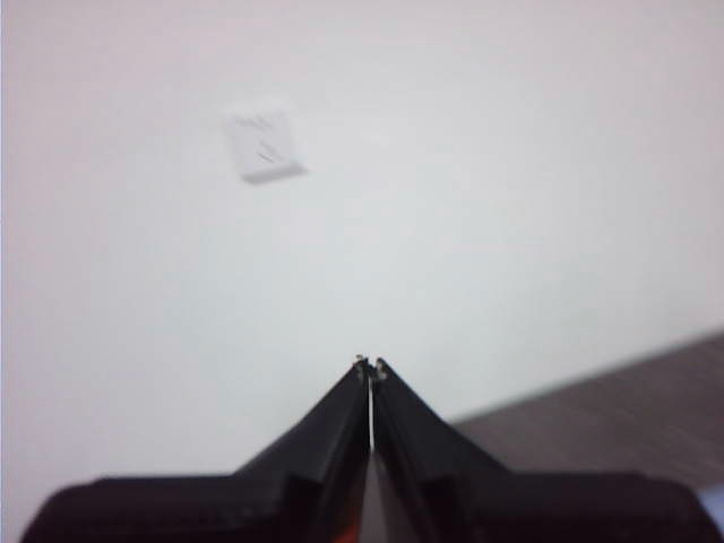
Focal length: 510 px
(1) For this image, determine the depth of the point at (470, 322). Use a full sentence.
Solution: From where the picture was taken, the point at (470, 322) is about 0.854 metres away.
(2) Checking: how far is the point at (104, 467) from my camera right now? Use a full sentence.
Solution: From where the picture was taken, the point at (104, 467) is about 0.755 metres away.
(3) Compare the depth of the point at (577, 317) and the point at (54, 259); which is closer to the camera? Use a full sentence.
Solution: Between the point at (577, 317) and the point at (54, 259), the one more in the foreground is the point at (54, 259).
(4) How far off is the point at (291, 233) from whoever took this picture? Use a full sentence.
Solution: The point at (291, 233) lies at roughly 0.750 metres from the camera.
(5) what is distance of the point at (242, 342) to the camera
Use a full sentence.
Solution: In this image, the depth of the point at (242, 342) is roughly 0.766 metres.
(6) Work out how far the point at (501, 206) is from the camera's viewpoint. Use a full sentence.
Solution: The camera is separated from the point at (501, 206) by 0.823 metres.
